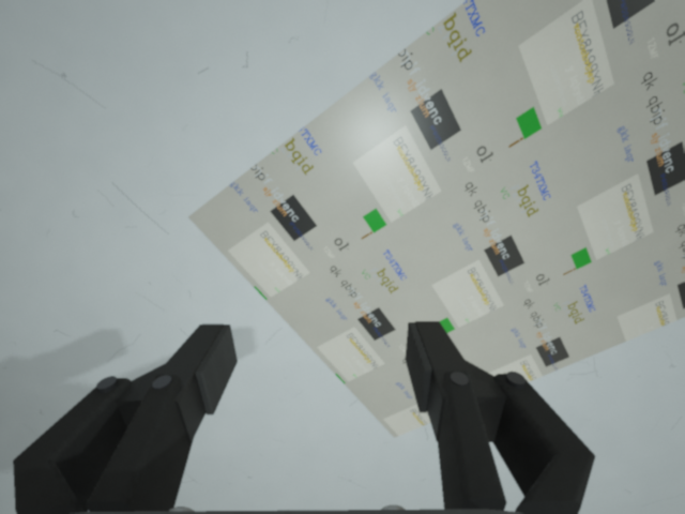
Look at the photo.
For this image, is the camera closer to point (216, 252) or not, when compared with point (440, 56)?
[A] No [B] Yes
A
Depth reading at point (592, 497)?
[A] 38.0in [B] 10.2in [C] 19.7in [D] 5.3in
B
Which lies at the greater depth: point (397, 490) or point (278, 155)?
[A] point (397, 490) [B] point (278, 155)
A
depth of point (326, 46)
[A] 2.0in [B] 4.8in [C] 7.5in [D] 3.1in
B
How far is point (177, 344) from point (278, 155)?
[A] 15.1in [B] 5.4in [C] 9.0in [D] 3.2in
B
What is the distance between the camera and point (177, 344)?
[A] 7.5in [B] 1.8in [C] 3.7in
A
